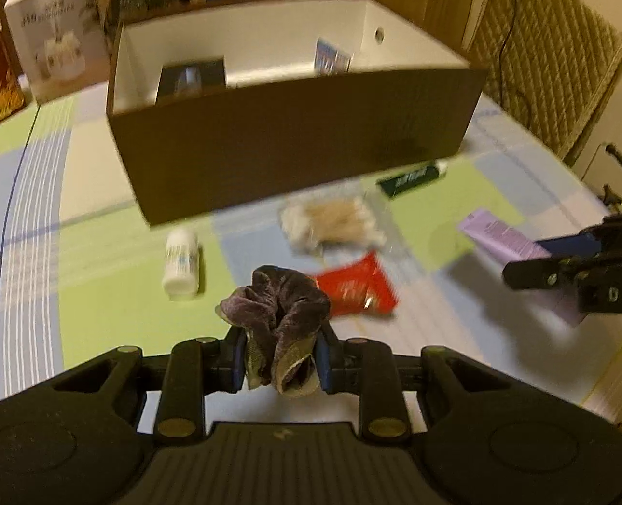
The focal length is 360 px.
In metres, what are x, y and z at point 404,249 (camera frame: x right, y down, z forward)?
(0.080, -0.003, 0.302)

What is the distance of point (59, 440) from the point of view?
47 millimetres

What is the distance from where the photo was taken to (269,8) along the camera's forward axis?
1.271ft

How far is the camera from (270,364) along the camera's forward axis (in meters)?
0.127

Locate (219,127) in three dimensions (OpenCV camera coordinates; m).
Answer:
(-0.065, -0.090, 0.241)

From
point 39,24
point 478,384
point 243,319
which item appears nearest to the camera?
point 478,384

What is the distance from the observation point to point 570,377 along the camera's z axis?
232mm

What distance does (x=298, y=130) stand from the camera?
27.3 centimetres

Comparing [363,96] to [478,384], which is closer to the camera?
[478,384]

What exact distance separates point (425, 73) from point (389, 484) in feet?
0.993

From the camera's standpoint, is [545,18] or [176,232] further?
[545,18]

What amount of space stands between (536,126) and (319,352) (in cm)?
94.0

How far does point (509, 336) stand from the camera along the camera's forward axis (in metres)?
0.256

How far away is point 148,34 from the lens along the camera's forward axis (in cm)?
35.1

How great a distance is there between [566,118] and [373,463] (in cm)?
94.6

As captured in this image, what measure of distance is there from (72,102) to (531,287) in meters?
0.582

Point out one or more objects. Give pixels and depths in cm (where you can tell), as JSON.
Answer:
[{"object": "bunched dark velvet scrunchie", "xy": [278, 305]}, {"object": "brown box", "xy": [290, 162], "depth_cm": 29.8}, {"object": "tablecloth", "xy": [15, 239], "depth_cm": 27.0}]

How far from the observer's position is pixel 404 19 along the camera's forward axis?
0.373 m
